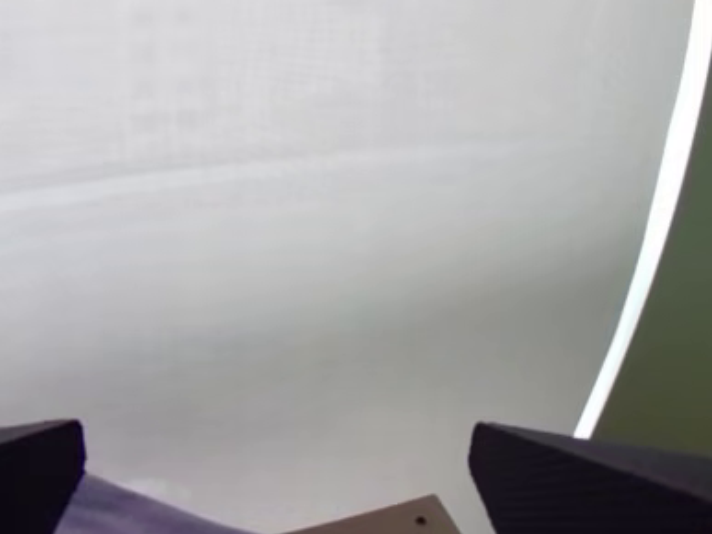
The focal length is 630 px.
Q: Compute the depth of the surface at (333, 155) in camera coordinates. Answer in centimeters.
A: 36.2 cm.
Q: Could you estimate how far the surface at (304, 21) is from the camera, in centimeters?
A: 31.6 cm.
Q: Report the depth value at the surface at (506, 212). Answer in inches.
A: 17.6 in.
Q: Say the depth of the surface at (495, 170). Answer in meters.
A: 0.423 m.
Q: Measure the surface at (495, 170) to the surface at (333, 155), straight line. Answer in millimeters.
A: 124 mm.
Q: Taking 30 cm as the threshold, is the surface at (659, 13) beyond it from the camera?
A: Yes.
